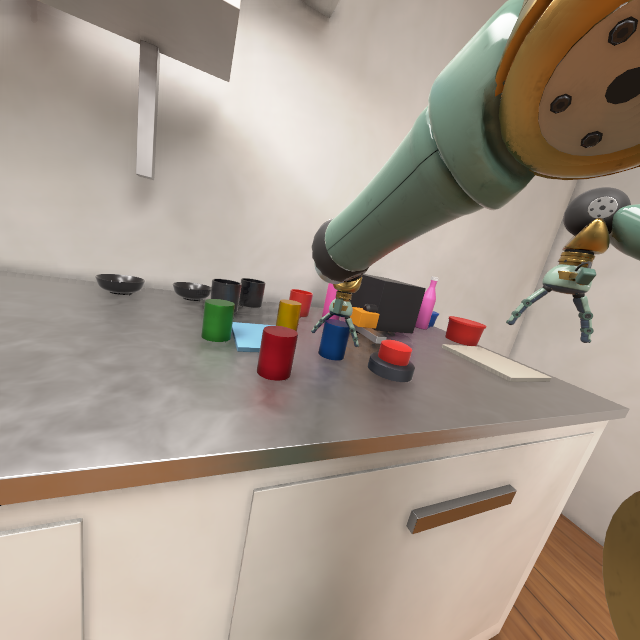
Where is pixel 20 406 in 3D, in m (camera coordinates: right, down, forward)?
(-0.347, 0.100, 0.312)

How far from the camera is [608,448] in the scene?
1.418 metres

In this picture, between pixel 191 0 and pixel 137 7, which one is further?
pixel 137 7

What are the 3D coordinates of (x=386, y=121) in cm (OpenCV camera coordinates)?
(27.4, -81.7, 110.6)

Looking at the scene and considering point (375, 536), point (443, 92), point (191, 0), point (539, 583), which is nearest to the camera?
point (443, 92)

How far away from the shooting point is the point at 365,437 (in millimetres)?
384

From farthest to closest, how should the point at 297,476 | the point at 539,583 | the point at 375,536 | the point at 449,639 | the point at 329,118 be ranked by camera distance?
the point at 539,583 > the point at 329,118 > the point at 449,639 > the point at 375,536 > the point at 297,476

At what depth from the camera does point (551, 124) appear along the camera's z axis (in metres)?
0.128

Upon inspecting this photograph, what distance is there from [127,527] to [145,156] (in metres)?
0.873

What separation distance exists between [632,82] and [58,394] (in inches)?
21.67

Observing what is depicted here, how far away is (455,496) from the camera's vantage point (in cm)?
55.3

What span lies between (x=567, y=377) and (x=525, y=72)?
81.64 inches

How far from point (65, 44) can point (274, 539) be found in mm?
1280

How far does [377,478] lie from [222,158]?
1052 mm

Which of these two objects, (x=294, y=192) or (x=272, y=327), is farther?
(x=294, y=192)

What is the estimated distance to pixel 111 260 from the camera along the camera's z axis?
0.903 m

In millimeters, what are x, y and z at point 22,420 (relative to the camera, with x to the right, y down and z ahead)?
(-324, 110, 293)

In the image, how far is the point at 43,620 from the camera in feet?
0.979

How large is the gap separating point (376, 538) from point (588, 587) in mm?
1498

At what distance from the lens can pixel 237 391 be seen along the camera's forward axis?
43.2 centimetres

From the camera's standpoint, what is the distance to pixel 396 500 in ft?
1.576

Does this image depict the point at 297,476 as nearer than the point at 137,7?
Yes

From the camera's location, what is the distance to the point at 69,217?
0.833 metres
